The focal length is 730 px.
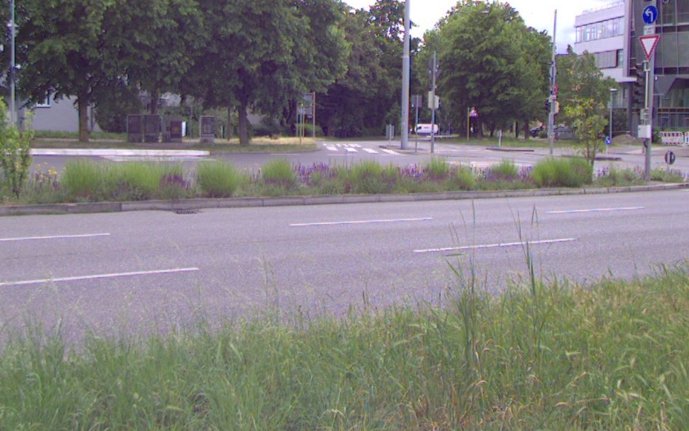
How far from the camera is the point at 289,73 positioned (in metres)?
32.9

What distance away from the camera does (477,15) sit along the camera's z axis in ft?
203

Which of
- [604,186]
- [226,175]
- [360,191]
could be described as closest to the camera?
[226,175]

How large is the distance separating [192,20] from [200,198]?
62.4 feet

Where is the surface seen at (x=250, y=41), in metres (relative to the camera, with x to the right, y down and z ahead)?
(-4.18, -7.41, 31.70)

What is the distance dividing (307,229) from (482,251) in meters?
2.72

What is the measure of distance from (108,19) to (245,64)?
20.2 feet

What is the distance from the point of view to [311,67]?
37.1 m

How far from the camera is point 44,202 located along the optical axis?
12.8 m

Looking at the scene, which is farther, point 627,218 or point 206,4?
point 206,4

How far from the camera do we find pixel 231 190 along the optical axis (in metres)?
15.4

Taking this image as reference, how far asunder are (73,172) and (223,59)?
21.5 m

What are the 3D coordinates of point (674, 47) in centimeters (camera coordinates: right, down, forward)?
(2950, -1458, 6768)

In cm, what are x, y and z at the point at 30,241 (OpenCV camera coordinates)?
(-409, 33, 925)

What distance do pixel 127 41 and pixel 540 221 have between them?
2206 cm

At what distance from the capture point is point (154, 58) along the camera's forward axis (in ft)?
102

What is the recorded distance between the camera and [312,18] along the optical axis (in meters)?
34.0

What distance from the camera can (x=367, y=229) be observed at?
36.2 ft

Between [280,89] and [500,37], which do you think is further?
[500,37]

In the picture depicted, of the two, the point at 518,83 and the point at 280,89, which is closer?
the point at 280,89

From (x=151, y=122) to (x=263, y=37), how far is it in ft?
34.1

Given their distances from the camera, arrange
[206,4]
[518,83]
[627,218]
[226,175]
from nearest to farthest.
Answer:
[627,218], [226,175], [206,4], [518,83]

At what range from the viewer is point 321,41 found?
36155mm
